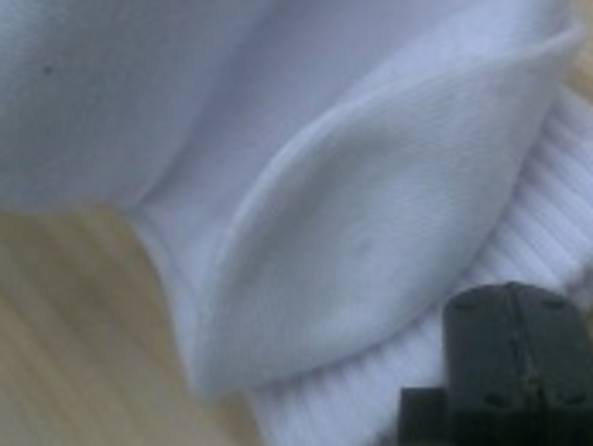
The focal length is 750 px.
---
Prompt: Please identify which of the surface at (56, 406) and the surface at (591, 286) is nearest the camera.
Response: surface at (591, 286)

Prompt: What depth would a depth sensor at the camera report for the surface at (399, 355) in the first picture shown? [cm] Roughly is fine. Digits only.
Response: 10

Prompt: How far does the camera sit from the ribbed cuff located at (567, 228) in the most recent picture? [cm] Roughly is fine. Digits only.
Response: 9

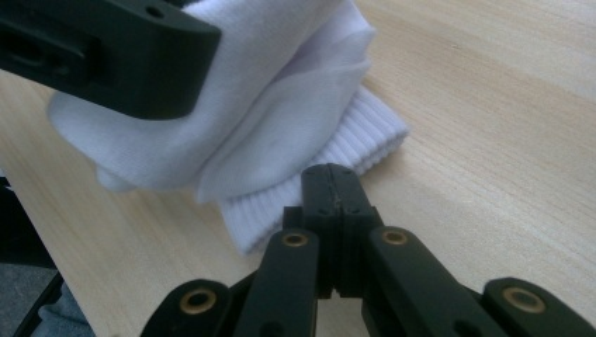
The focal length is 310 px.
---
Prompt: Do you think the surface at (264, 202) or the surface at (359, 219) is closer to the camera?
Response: surface at (359, 219)

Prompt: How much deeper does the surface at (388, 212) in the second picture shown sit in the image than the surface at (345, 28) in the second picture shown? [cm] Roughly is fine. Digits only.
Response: 2

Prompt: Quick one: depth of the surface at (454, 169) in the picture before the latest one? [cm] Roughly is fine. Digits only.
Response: 9

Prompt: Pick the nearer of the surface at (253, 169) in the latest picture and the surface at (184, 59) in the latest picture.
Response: surface at (184, 59) in the latest picture

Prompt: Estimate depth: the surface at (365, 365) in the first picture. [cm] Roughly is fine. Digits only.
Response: 10

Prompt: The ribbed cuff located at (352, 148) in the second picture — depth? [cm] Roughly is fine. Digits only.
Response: 9

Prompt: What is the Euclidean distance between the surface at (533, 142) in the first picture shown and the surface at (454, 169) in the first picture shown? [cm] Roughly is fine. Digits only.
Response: 1

